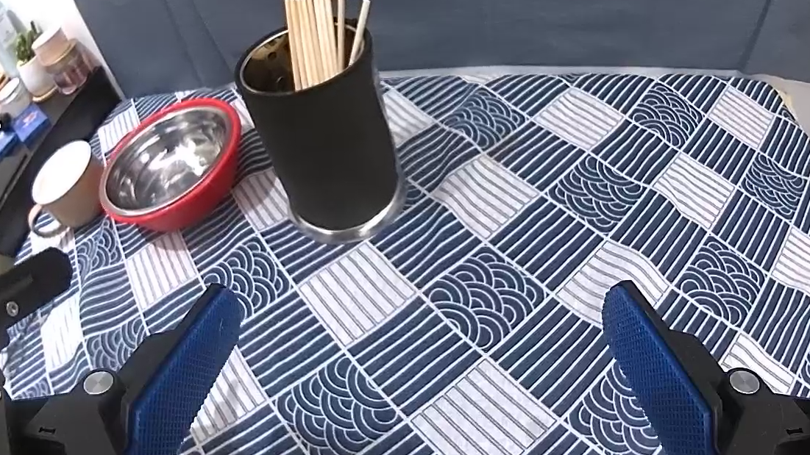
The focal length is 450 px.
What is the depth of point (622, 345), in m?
0.102
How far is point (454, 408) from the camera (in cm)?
28.5
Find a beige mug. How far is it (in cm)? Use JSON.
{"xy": [68, 187], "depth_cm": 40.6}
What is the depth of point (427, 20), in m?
0.499
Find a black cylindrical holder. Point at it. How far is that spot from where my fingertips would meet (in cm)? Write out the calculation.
Where the fingertips would meet: at (419, 286), depth ≈ 12.9 cm
Black cylindrical holder: at (332, 146), depth ≈ 33.0 cm
Ahead = object depth - fingertip depth = 33.0 - 12.9 = 20.1 cm
Right of the fingertips ≈ -6.2 cm
Down from the fingertips ≈ -4.8 cm
Straight-line distance = √(ahead² + right² + down²) = √(20.1² + (-6.2)² + (-4.8)²) = 21.6 cm
